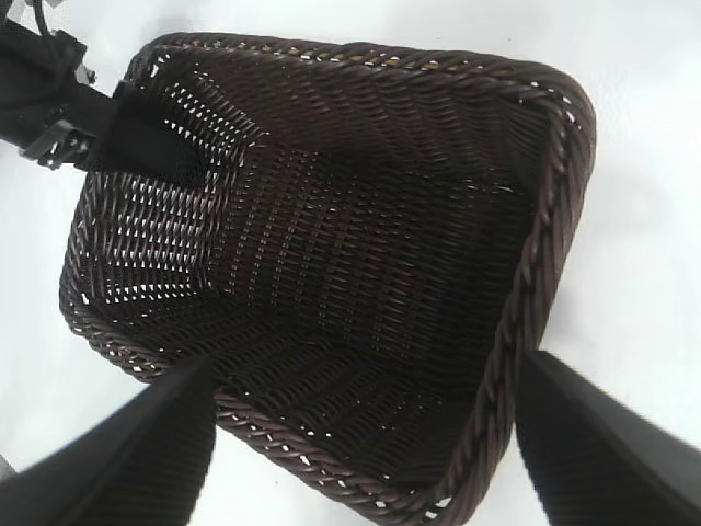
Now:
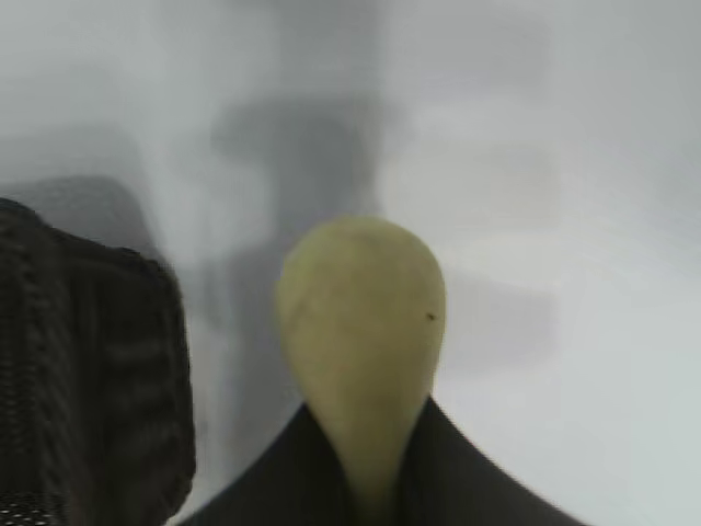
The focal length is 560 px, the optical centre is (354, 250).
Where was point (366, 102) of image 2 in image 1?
out of view
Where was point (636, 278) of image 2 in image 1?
out of view
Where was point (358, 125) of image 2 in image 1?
out of view
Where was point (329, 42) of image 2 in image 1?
out of view
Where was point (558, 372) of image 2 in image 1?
out of view
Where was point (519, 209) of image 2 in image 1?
out of view
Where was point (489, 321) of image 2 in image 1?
out of view
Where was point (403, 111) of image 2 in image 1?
out of view
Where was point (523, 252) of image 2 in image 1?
out of view
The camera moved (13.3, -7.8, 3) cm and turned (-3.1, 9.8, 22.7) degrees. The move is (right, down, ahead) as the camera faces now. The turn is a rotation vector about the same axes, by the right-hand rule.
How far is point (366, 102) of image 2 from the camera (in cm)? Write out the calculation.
Same point in image 1: out of view, so can't triangulate
Estimated depth ≈ 27.7 cm
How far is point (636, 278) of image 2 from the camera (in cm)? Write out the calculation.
Same point in image 1: out of view, so can't triangulate
Estimated depth ≈ 23.4 cm
